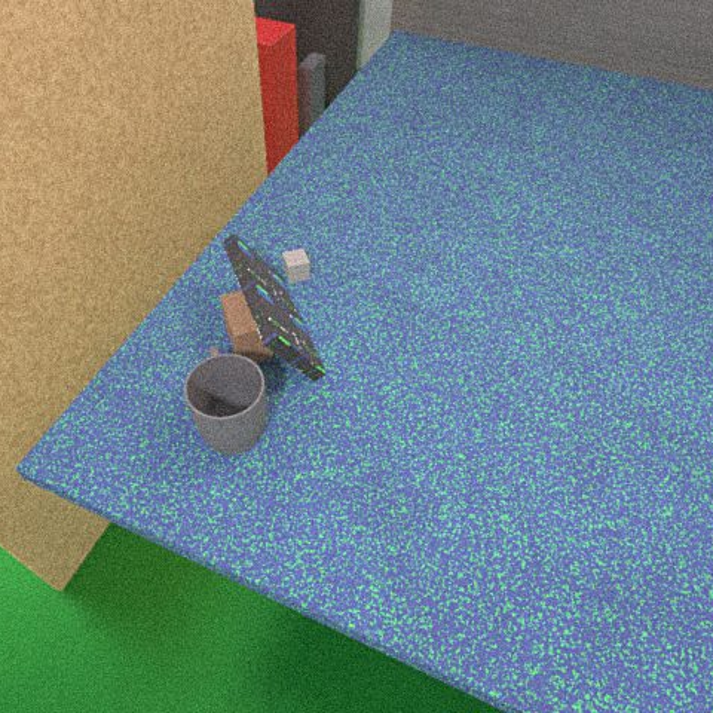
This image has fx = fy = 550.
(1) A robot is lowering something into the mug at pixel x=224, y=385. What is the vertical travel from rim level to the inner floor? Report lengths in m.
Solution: Approximately 0.072 m
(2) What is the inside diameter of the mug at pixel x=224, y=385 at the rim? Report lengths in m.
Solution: Approximately 0.071 m
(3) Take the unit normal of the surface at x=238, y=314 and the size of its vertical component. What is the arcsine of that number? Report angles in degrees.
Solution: Approximately 90 deg
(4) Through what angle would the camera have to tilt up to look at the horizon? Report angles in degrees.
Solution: Approximately 52 deg
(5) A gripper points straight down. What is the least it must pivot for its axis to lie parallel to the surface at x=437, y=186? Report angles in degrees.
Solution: Approximately 90 deg
